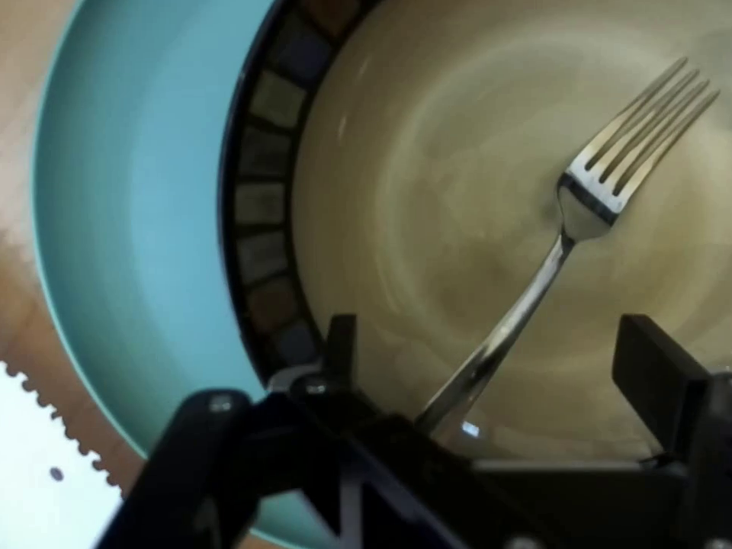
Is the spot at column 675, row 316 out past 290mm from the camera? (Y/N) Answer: N
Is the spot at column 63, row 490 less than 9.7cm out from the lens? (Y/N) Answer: N
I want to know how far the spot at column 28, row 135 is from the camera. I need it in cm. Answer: Around 20.8cm.
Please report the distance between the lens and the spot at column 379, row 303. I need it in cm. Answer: Estimated at 19.0cm.
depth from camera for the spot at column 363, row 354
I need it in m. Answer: It's 0.183m away.
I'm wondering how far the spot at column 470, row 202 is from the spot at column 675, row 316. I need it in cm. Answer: I get 8.2cm.
